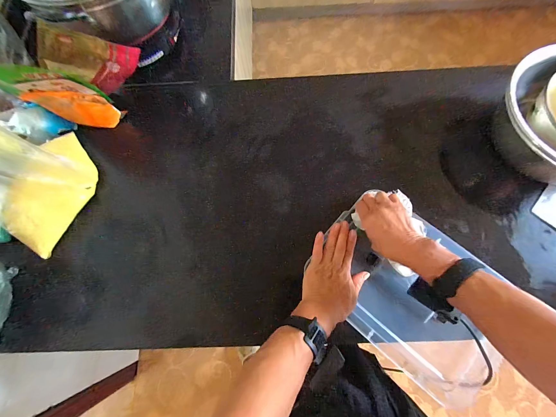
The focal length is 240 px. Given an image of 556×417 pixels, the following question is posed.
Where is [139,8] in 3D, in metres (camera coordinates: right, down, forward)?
(-0.297, -0.428, 0.517)

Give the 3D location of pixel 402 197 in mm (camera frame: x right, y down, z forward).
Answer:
(232, -20, 452)

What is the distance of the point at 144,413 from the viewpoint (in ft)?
3.637

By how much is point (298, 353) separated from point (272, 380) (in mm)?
50

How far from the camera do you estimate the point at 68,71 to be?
511mm

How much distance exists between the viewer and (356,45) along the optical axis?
1408 millimetres

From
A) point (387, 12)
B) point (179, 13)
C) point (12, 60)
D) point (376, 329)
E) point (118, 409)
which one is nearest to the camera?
point (376, 329)

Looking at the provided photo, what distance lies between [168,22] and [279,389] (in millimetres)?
769

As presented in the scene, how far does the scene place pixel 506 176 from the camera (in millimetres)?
492

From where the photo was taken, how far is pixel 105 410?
104.4 centimetres

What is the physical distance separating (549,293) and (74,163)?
941mm

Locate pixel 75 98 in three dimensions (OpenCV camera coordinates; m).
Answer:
(-0.387, -0.209, 0.462)

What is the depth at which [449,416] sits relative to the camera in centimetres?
101.7

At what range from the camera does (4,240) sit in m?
0.490

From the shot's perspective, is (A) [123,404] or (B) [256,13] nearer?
(A) [123,404]

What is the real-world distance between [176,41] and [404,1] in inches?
60.66

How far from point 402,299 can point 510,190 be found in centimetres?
31.5

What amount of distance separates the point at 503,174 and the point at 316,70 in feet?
4.179

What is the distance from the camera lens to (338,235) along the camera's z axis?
0.460 meters

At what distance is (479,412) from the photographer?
100.4cm

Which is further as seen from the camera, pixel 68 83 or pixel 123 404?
pixel 123 404

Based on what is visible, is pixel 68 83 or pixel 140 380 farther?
pixel 140 380

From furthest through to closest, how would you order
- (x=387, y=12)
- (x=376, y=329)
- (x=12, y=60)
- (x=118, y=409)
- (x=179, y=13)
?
(x=387, y=12) > (x=118, y=409) > (x=179, y=13) > (x=12, y=60) > (x=376, y=329)
